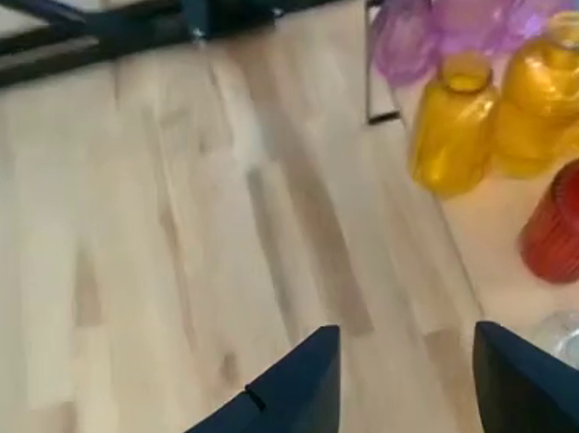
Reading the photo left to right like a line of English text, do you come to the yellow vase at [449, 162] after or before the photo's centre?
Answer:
after
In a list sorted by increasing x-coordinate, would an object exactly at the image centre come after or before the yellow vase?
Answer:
before
